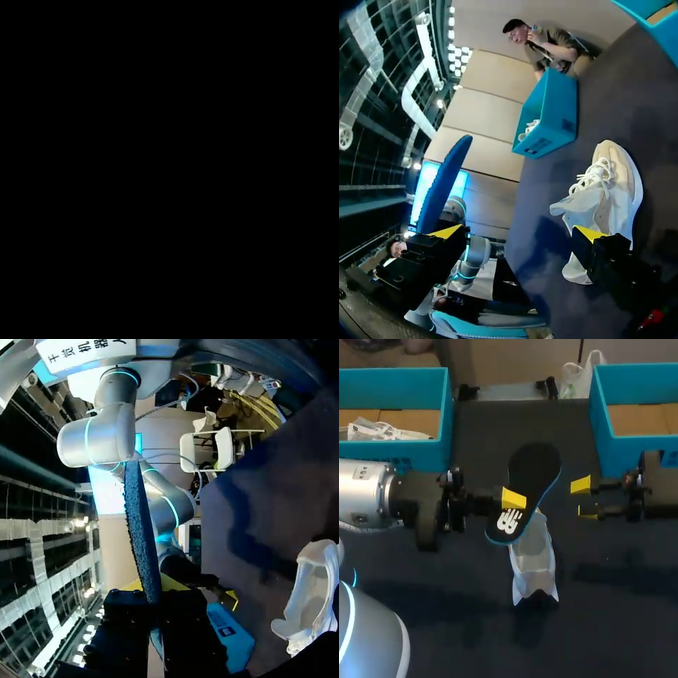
At what distance from the camera does point (x=61, y=468) appear? -> 4.69 metres
In this image, is point (x=102, y=506) over 0.89 metres away from the camera? Answer yes or no. -> yes
Can you tell how much farther the camera is from point (x=67, y=617) than from point (x=162, y=434)? -> 1.87 metres
What's the distance from my viewpoint to point (x=40, y=503)? -> 3.73 metres
Can you measure point (x=61, y=468) to point (x=222, y=500)? -> 5.95 metres
Say which is nearer to the lens: point (x=222, y=500) or point (x=97, y=428). -> point (x=97, y=428)
